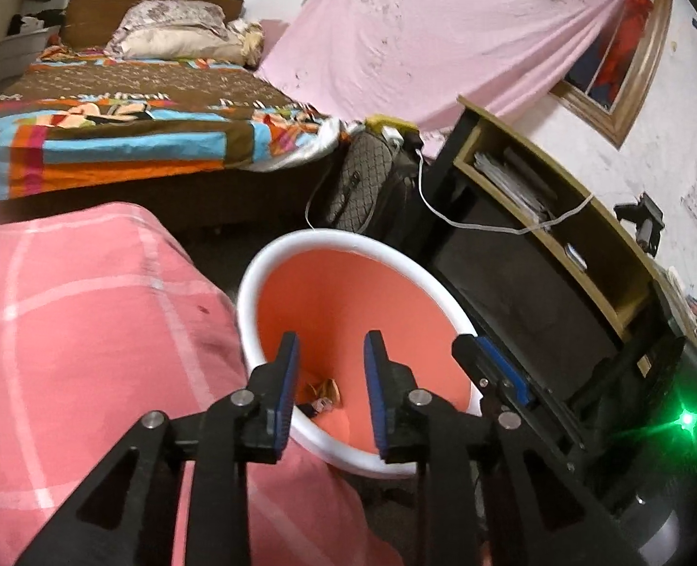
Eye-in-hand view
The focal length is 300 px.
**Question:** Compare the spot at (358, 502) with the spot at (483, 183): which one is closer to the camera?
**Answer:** The spot at (358, 502).

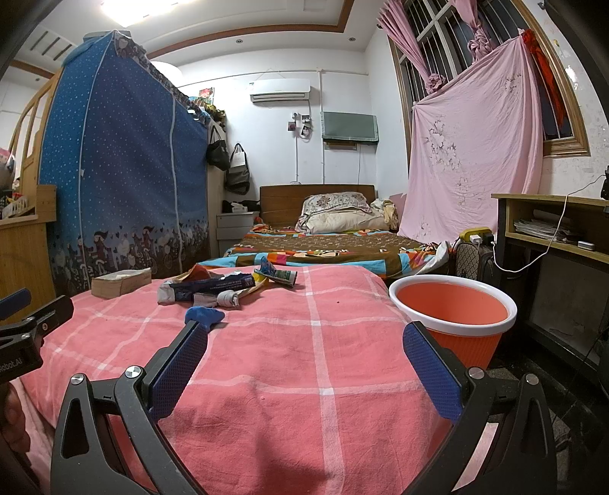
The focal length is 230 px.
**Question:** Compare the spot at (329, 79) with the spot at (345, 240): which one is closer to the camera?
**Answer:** The spot at (345, 240).

